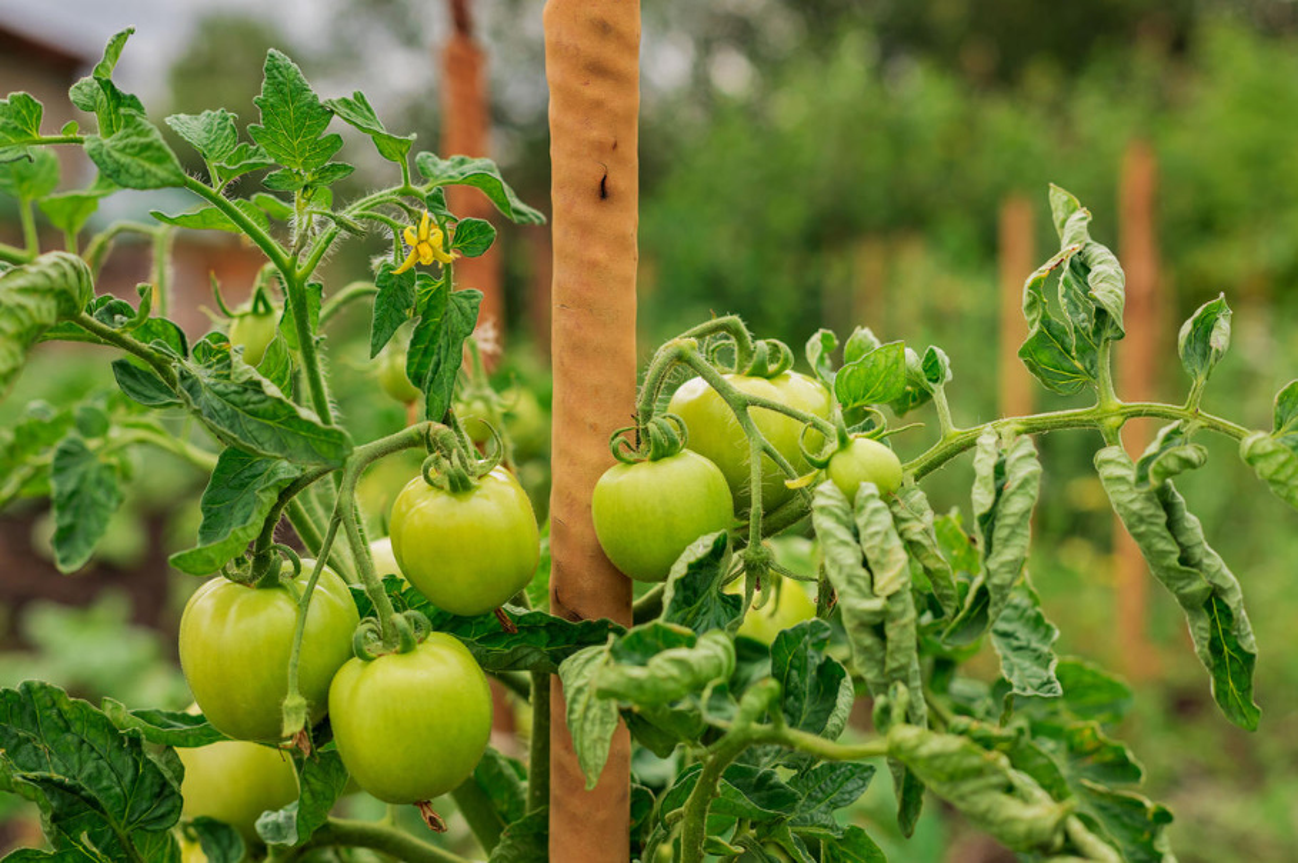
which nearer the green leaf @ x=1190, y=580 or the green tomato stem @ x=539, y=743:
the green leaf
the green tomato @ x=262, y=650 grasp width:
65 mm
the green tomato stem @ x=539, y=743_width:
8 mm
